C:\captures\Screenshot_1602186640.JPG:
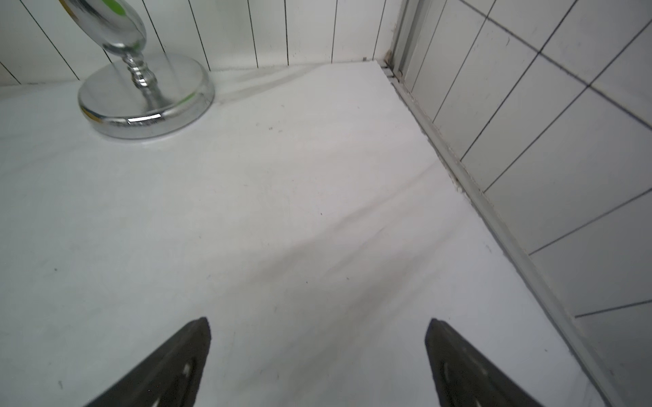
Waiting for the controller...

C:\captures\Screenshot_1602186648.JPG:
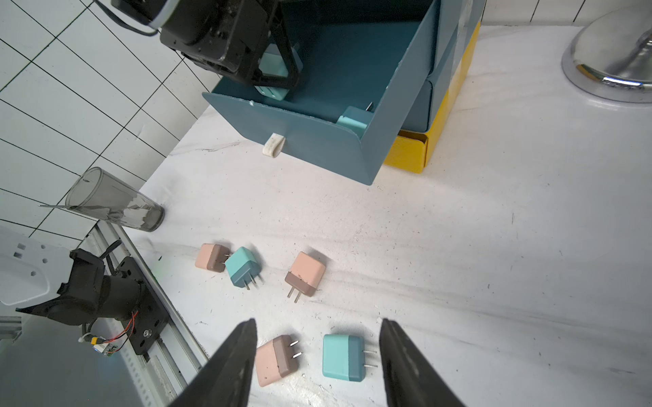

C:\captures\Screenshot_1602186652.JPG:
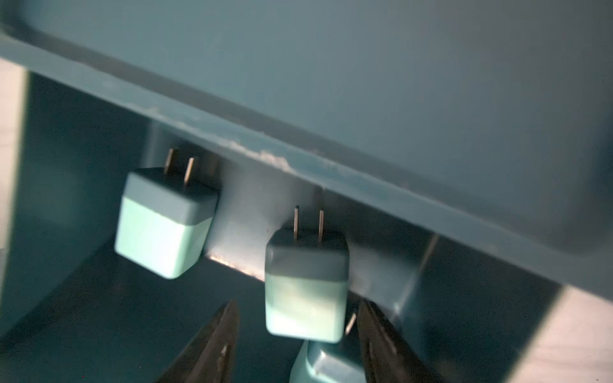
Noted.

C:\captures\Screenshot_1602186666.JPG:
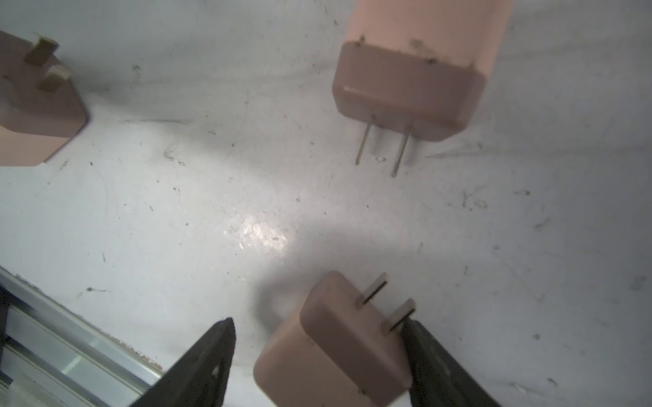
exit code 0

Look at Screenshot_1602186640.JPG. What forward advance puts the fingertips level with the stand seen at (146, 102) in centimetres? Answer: 22.2 centimetres or so.
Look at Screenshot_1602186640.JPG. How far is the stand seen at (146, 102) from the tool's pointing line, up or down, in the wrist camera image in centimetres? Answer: Nudge it 6.8 centimetres up.
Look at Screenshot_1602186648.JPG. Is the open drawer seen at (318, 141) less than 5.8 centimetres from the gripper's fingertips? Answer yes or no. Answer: no
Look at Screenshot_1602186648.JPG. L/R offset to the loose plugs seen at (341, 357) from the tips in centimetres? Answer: For the loose plugs seen at (341, 357): 2.5 centimetres to the right.
